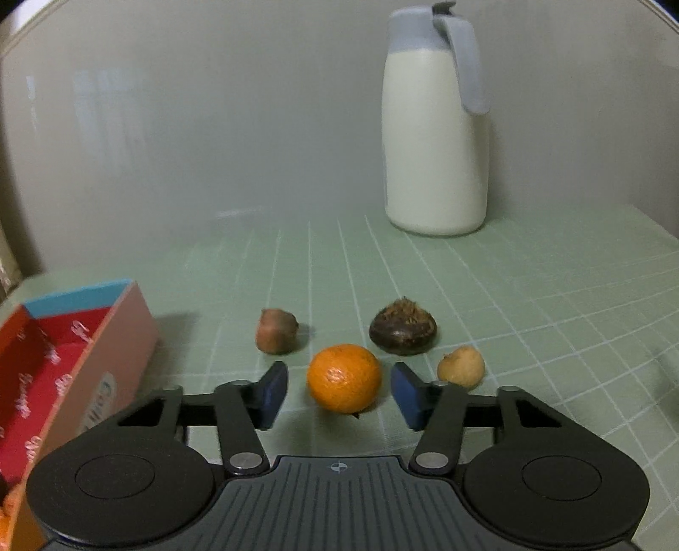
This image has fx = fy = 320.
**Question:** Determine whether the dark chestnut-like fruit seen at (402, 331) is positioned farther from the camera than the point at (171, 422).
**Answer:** Yes.

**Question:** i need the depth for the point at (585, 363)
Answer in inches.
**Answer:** 6.5in.

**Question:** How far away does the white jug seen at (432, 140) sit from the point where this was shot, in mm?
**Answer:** 282mm.

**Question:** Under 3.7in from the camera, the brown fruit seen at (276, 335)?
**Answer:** No.

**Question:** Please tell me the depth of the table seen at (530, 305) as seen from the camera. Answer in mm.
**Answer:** 226mm.

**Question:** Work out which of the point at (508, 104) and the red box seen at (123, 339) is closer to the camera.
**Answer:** The red box seen at (123, 339).

